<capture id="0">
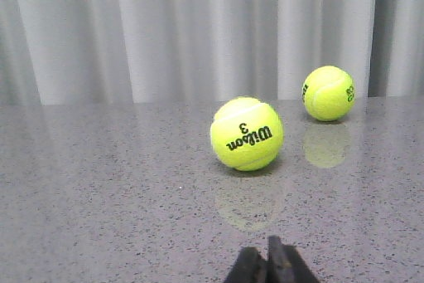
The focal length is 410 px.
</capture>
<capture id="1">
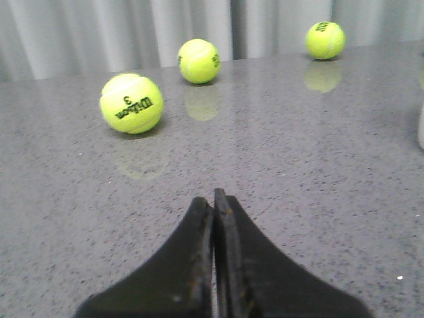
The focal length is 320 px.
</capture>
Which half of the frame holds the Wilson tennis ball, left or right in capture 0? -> Right.
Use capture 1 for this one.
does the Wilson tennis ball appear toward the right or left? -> Right.
